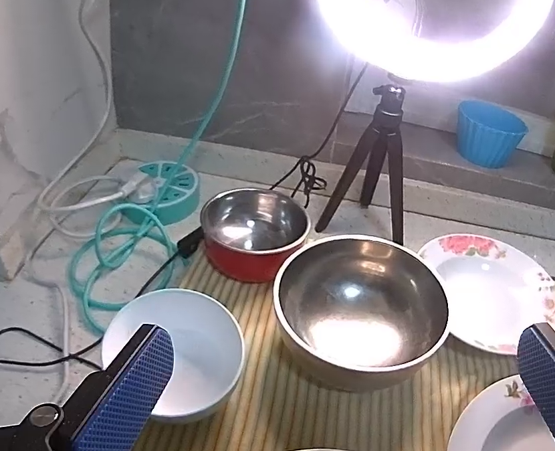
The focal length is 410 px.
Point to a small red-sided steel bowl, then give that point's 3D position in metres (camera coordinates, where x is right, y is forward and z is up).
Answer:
(255, 233), at (-0.024, 0.436, -0.009)

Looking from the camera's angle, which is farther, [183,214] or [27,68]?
[183,214]

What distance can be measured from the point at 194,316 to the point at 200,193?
28.5 centimetres

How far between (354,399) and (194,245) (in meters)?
0.24

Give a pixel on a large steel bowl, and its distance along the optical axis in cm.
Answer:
(361, 310), 35.7 cm

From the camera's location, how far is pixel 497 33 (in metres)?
0.34

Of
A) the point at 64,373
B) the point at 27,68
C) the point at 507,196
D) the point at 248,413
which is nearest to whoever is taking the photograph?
the point at 248,413

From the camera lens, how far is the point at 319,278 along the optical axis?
360mm

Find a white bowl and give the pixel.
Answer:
(180, 353)

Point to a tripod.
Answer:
(389,110)

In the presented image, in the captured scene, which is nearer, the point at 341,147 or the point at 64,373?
the point at 64,373

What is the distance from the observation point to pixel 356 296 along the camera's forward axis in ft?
1.19

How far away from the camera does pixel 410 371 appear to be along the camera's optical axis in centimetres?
27.1

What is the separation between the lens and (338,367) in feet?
0.86

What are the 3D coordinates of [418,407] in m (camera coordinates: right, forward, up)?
(0.114, 0.310, -0.156)

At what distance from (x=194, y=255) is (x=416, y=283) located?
0.23 meters

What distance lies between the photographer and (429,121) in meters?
0.61

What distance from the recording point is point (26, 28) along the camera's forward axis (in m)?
0.37

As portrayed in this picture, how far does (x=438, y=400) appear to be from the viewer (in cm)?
31.5

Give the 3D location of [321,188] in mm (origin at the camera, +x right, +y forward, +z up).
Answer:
(63, 595, 54)

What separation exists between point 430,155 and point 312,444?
0.42m
